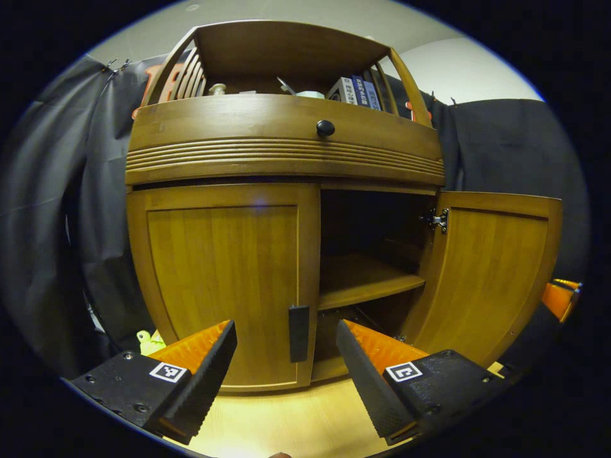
<question>How far off is the wooden shoe cabinet located at column 284, row 210 from whoever took this picture?
[A] 26 cm [B] 13 cm</question>
<answer>[A] 26 cm</answer>
<question>Does point column 176, row 111 appear closer to the camera than the dark upright handle located at column 298, row 332 in this picture?
[A] No [B] Yes</question>
<answer>[B] Yes</answer>
<question>Nearer to camera: the round dark knob located at column 324, row 127, or point column 333, row 275?
[A] point column 333, row 275 [B] the round dark knob located at column 324, row 127</question>
<answer>[B] the round dark knob located at column 324, row 127</answer>
